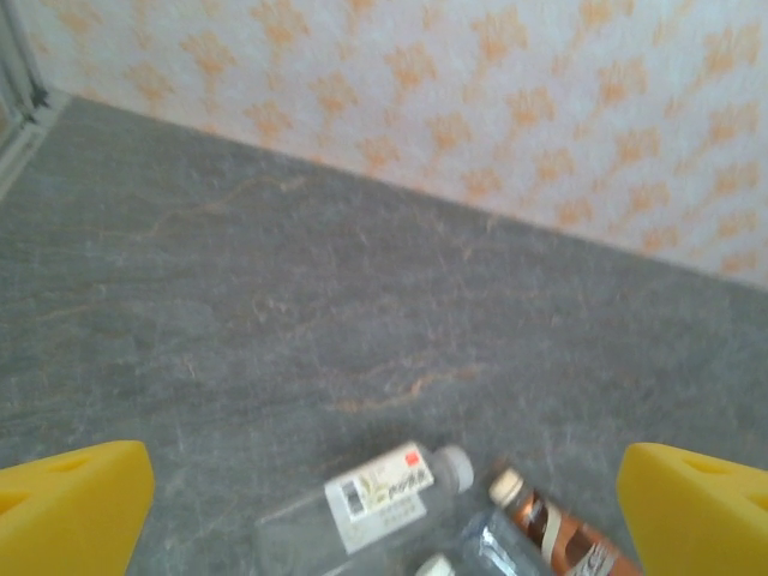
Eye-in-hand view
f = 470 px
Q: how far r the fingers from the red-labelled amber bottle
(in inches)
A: 15.9 inches
